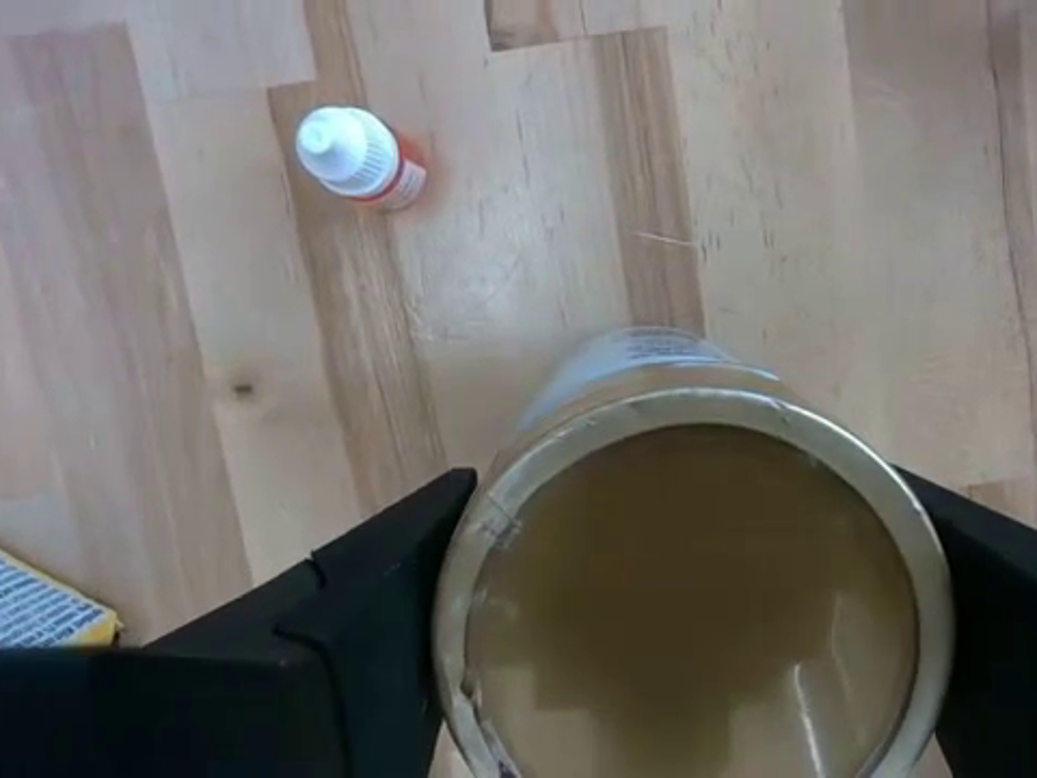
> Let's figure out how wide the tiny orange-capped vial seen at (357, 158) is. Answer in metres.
About 0.017 metres.
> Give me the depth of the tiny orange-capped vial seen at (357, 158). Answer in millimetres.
About 138 millimetres.
